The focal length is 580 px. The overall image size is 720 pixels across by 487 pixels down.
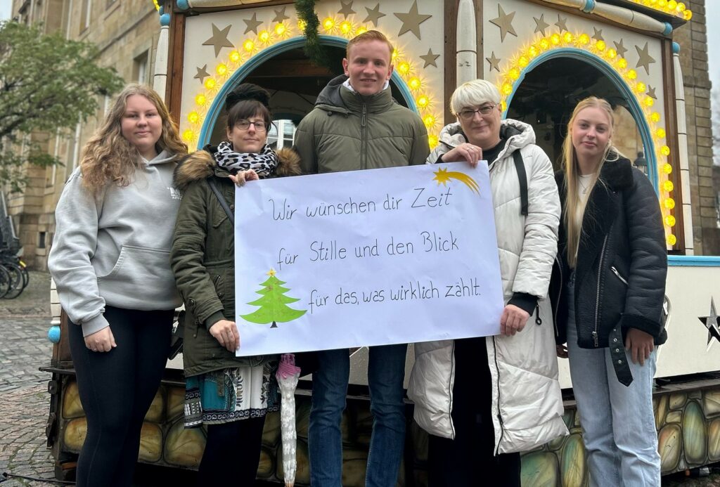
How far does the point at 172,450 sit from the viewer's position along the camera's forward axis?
3613mm

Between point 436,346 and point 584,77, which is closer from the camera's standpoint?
point 436,346

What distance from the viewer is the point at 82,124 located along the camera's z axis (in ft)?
64.7

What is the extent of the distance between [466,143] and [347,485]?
213 cm

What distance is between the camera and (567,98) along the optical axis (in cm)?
703

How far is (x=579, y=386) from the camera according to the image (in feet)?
8.50

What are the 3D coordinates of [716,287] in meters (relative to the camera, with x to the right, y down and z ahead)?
(2.37, 0.29, 3.85)

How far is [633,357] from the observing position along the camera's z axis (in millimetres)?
2443

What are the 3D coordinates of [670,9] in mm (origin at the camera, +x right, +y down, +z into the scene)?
(2931, -2211, 5449)

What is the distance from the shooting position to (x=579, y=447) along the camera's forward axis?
346 centimetres

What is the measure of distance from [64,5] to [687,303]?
84.2 feet

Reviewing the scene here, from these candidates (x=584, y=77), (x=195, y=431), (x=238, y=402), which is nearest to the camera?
(x=238, y=402)

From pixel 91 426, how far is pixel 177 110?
3316 millimetres

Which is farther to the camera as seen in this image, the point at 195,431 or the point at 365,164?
the point at 195,431

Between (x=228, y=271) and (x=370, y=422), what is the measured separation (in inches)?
57.8

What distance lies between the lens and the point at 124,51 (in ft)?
54.4

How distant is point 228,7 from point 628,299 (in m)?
4.14

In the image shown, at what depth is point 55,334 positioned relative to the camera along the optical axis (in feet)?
12.3

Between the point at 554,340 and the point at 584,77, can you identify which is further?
the point at 584,77

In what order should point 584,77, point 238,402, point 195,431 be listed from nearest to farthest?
point 238,402 → point 195,431 → point 584,77

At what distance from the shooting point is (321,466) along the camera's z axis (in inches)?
99.2

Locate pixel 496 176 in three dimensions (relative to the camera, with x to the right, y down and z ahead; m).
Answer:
(0.61, -0.30, 2.57)

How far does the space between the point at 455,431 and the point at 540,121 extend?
19.9 ft
